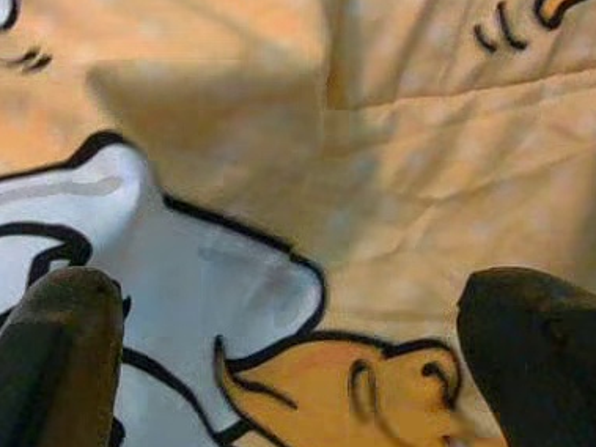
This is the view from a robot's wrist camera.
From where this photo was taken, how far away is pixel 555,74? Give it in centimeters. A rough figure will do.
About 33 cm
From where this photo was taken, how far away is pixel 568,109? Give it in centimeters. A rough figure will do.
About 33 cm
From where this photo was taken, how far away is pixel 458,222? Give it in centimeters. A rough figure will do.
About 34 cm
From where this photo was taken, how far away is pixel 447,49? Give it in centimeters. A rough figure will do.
About 31 cm
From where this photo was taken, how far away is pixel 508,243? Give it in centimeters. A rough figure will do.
About 34 cm
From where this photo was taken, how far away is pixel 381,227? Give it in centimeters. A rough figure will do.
About 32 cm
